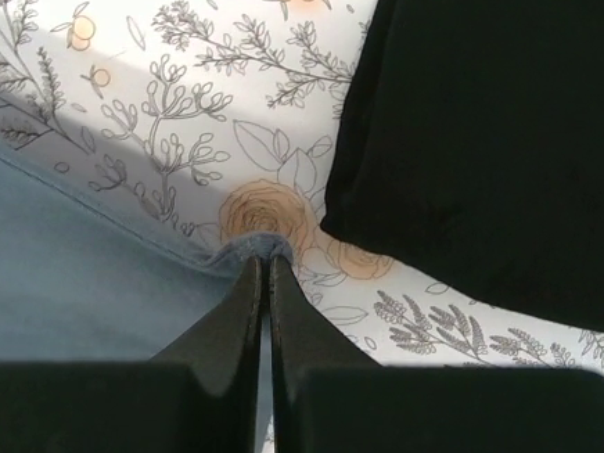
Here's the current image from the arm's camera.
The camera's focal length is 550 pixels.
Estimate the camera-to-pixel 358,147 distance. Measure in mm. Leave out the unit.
203

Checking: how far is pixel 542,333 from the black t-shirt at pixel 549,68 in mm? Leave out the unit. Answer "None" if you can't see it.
106

